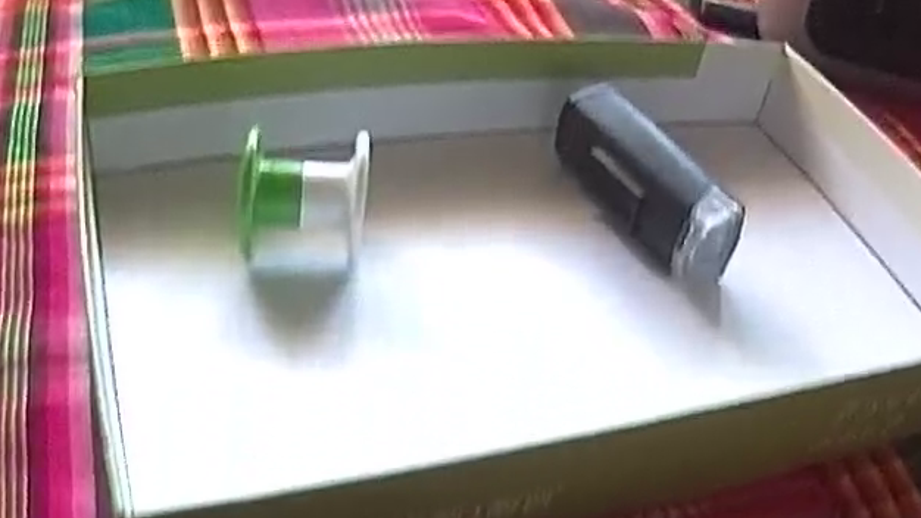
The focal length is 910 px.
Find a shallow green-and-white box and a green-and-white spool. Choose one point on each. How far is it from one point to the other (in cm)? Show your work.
Shallow green-and-white box: at (505, 377), depth: about 21.5 cm
Green-and-white spool: at (300, 205), depth: about 21.7 cm
Difference in the image plane: about 6.5 cm
Depth difference = 21.7 - 21.5 = 0.2 cm
Total distance = sqrt(difference in the image plane^2 + depth difference^2) = sqrt(6.5^2 + 0.2^2) = 6.5 cm
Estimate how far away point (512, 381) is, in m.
0.215
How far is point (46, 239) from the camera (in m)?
0.227
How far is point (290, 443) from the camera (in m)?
0.193
